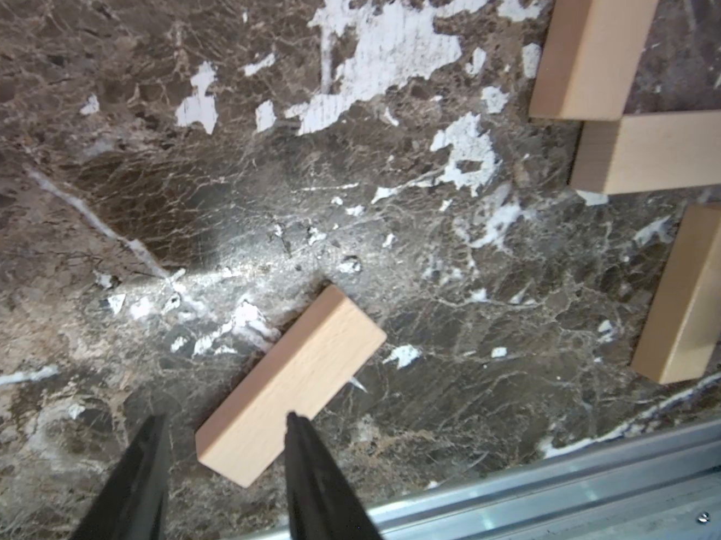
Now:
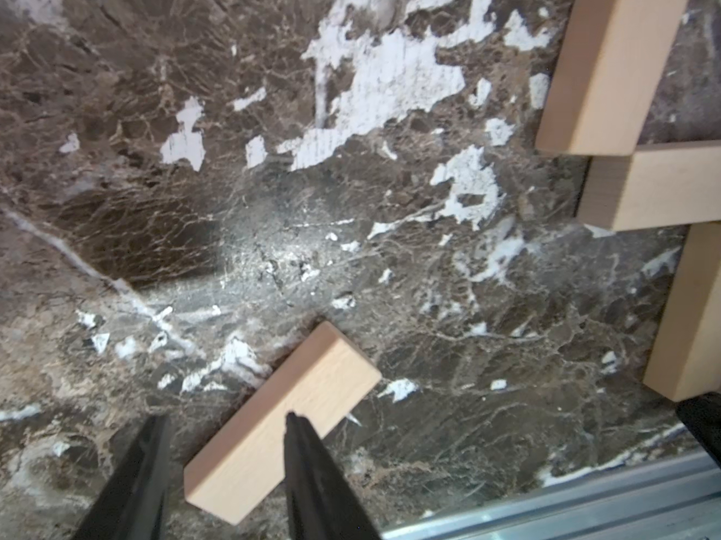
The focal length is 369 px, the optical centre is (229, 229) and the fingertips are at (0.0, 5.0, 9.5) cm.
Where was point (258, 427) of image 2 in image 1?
[266, 390]
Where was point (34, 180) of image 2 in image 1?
[55, 141]
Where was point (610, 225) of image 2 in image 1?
[602, 189]
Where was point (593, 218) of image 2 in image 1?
[585, 184]
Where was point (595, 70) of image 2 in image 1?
[583, 36]
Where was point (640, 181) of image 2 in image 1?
[629, 145]
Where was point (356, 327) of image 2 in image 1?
[361, 291]
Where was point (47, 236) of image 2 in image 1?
[67, 196]
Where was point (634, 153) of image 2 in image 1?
[622, 117]
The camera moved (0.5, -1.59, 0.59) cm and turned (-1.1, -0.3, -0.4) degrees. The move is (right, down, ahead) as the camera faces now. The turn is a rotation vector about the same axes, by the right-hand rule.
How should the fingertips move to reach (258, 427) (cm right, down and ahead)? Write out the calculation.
Same point in image 1: (266, 390)
Lens distortion: small
With the camera's turn undone = (266, 390) rotated by (1.1, 0.3, 0.4) degrees = (267, 382)
Parallax in y = 382 - 427 = -45 px
Pixels from centre = 382 - 229 = 153 px
Depth = (focal length * move down - pixels from centre * move ahead) / parallax = (369 * (-1.59) - 153 * 0.59) / (-45) = (-586.71 - 90.27) / (-45) = -676.98 / (-45) = 15.0 cm
Right of the camera ≈ 1.2 cm
Down from the camera ≈ 7.5 cm
Offset = (right, down, depth) - fingertips = (1.2, 7.5, 15.0) - (0.0, 5.0, 9.5) = (1.2, 2.5, 5.5) cm
Would the fingertips close on that exact spot? no
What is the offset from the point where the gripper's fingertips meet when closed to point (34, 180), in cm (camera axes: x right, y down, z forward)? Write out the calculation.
Same point in image 1: (55, 141)
Lens distortion: small
With the camera's turn undone = (55, 141) rotated by (1.1, 0.3, 0.4) degrees = (57, 132)
Parallax in y = 132 - 180 = -48 px
Pixels from centre = 132 - 229 = -97 px
Depth = (focal length * move down - pixels from centre * move ahead) / parallax = (369 * (-1.59) - (-97) * 0.59) / (-48) = (-586.71 - (-57.23)) / (-48) = -529.48 / (-48) = 11.0 cm
Right of the camera = (x - centre x) * depth / focal length = (34 - 229) * 11.0 / 369 = -5.8 cm
Down from the camera = (y - centre y) * depth / focal length = (180 - 229) * 11.0 / 369 = -1.5 cm
Offset = (right, down, depth) - fingertips = (-5.8, -1.5, 11.0) - (0.0, 5.0, 9.5) = (-5.8, -6.5, 1.5) cm
Would the fingertips close on that exact spot? no
